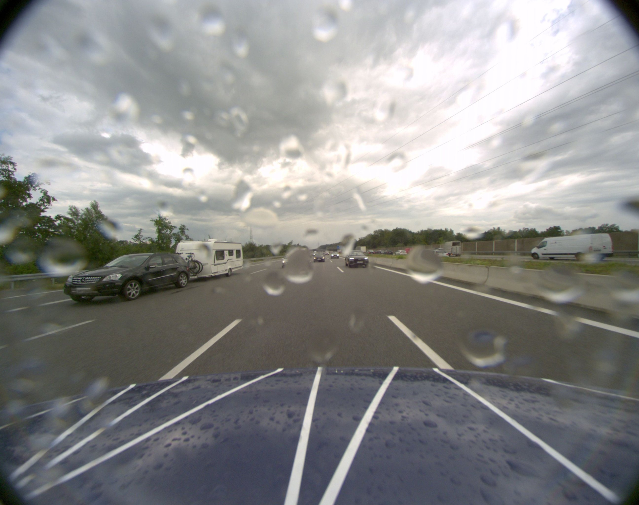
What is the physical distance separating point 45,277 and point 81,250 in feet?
19.7

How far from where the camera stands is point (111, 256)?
799 inches

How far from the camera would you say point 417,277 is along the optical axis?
13.3m

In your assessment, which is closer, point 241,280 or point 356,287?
point 356,287

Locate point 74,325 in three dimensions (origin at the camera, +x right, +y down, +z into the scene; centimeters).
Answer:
(-630, 180, 574)

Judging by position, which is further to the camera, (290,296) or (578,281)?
(290,296)

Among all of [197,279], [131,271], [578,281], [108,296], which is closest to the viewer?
[578,281]

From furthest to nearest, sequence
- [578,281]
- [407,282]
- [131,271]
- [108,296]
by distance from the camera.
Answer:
[407,282], [131,271], [108,296], [578,281]

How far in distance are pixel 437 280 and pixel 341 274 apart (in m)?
6.42

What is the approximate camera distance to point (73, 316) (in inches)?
259

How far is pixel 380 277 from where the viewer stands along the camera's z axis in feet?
44.8

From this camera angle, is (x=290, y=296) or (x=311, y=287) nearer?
(x=290, y=296)

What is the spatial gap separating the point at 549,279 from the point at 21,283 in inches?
1061

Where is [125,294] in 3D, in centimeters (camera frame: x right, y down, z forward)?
(-685, 139, 788)

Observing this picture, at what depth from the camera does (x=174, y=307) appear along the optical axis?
737 centimetres

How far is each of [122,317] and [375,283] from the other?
31.9 feet

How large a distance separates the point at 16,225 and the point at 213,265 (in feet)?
74.9

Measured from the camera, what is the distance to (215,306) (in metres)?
7.29

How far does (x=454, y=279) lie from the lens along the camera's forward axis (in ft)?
35.2

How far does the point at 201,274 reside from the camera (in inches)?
527

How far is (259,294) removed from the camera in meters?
9.18

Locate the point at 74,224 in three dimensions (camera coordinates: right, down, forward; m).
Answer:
(-20.89, -2.62, 19.04)

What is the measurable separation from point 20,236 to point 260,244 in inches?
2002
